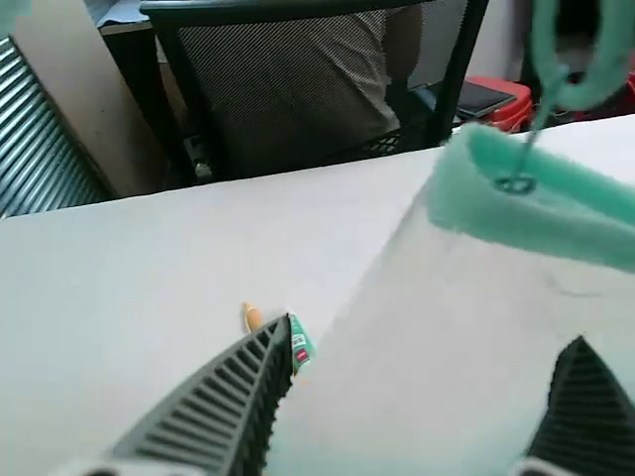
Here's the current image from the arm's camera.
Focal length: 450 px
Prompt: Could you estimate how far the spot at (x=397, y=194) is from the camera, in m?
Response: approximately 0.481 m

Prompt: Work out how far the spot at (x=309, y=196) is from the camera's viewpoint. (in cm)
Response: approximately 50.8 cm

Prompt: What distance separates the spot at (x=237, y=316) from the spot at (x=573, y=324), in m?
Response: approximately 0.257 m

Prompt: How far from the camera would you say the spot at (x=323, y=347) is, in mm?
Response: approximately 342 mm

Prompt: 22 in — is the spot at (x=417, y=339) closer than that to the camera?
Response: yes

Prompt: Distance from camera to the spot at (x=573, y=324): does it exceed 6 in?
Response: yes

